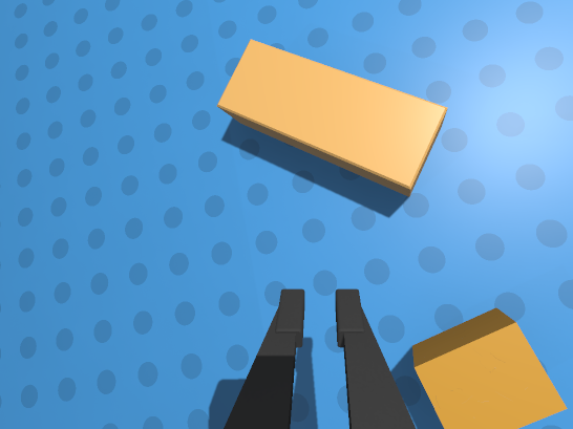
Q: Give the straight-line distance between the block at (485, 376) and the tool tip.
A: 4.3 inches
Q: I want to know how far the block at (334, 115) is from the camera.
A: 8.1 inches
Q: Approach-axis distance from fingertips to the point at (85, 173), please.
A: 7.0 inches
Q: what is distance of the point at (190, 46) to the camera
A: 11.3 inches
